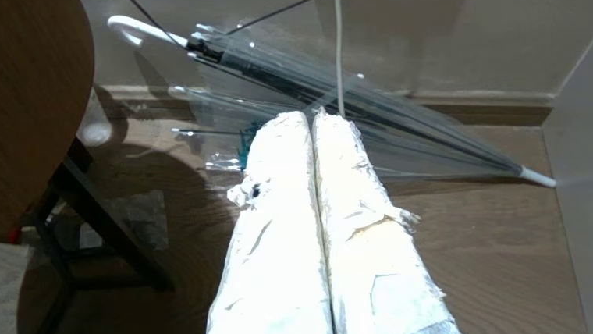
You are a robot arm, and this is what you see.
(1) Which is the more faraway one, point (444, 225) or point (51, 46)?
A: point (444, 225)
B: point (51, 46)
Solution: A
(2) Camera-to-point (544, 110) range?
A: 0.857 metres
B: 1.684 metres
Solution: A
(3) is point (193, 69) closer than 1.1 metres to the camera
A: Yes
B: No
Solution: A
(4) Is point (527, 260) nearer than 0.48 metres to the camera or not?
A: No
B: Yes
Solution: A
